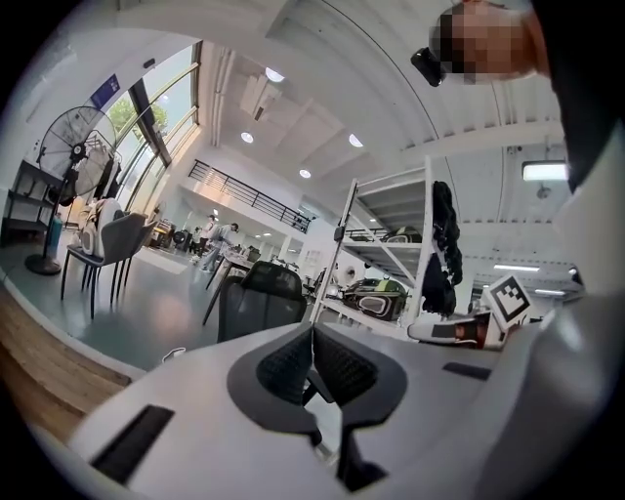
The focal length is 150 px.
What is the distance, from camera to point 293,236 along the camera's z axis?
6.72 m

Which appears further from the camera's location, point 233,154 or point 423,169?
point 233,154

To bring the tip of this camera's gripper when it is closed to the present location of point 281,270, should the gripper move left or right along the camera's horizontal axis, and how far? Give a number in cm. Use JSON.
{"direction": "left", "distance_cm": 18.5}

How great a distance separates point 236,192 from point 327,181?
3832 mm

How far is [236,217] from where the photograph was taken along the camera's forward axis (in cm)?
564.4

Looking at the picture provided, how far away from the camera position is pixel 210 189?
15.886 feet

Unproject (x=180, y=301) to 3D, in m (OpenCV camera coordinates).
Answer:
(-1.705, 0.668, 1.497)

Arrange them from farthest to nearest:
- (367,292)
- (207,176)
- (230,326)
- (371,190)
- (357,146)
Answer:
(207,176) → (357,146) → (371,190) → (367,292) → (230,326)

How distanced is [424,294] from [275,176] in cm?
700.5

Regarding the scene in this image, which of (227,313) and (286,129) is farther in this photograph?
(286,129)

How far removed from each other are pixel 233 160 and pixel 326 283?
6.65 meters

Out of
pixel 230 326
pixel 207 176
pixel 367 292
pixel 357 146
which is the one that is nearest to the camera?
pixel 230 326

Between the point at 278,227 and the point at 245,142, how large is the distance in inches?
150.66

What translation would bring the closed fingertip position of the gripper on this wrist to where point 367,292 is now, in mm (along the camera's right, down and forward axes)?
(340, 208, 748)

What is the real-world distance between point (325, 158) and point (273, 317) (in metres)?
5.71

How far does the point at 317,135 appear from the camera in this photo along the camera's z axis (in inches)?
165.56

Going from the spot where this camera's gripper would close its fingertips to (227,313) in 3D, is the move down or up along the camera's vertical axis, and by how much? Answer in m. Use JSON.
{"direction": "down", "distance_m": 0.280}

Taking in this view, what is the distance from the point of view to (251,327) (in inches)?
28.63

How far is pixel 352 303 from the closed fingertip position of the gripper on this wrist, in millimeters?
906

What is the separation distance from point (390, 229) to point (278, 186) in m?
6.00

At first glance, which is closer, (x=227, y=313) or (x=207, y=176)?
(x=227, y=313)

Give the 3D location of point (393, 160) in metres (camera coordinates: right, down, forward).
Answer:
(1.032, -1.132, 1.557)

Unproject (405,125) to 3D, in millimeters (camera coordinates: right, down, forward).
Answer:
(1030, -1362, 1157)

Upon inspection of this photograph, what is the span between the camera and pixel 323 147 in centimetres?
456.0

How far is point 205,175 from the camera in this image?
4.67 m

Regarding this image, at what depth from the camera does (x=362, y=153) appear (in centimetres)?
414.7

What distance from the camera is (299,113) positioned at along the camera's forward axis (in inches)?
139.77
